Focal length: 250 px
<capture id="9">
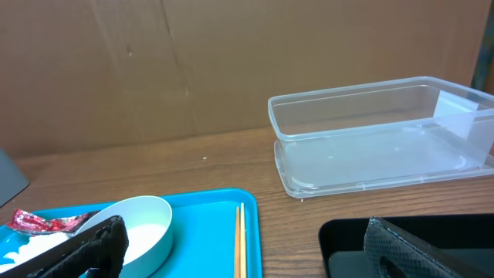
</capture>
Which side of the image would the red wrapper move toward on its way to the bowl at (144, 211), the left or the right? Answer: Right.
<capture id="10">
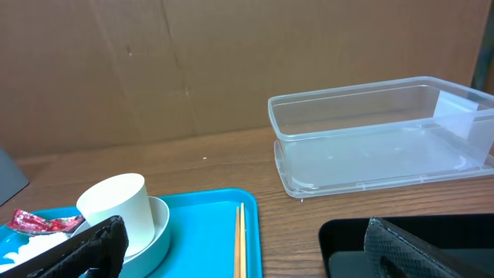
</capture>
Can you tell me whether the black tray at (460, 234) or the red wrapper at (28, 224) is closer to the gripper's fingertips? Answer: The black tray.
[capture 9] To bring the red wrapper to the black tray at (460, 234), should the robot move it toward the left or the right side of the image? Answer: Right.
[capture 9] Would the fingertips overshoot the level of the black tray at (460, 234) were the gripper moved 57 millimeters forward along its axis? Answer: No.
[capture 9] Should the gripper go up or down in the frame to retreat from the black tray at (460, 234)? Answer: Up.
